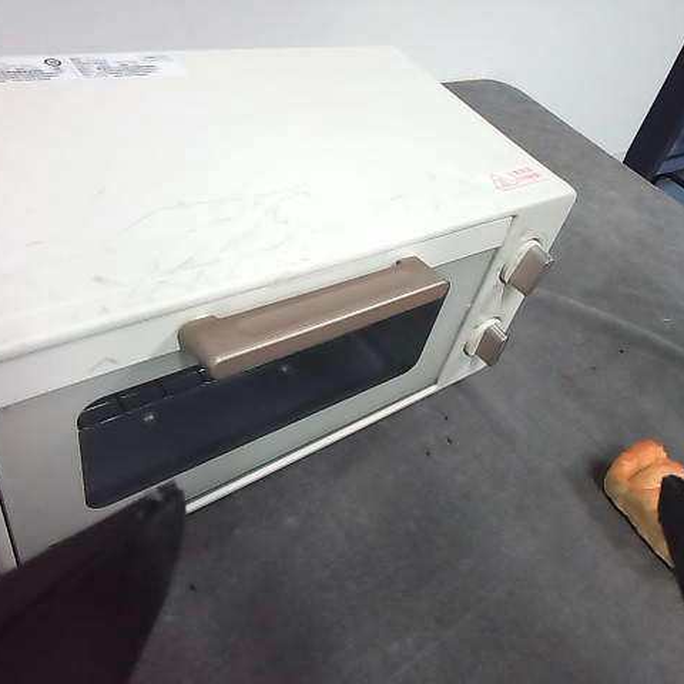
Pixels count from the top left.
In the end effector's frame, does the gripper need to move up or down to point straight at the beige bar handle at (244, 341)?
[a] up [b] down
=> [b] down
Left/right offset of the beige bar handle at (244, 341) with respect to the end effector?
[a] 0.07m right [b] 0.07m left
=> [b] 0.07m left
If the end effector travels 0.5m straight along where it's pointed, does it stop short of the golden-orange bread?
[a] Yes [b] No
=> [b] No
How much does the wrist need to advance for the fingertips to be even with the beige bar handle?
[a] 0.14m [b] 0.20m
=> [a] 0.14m
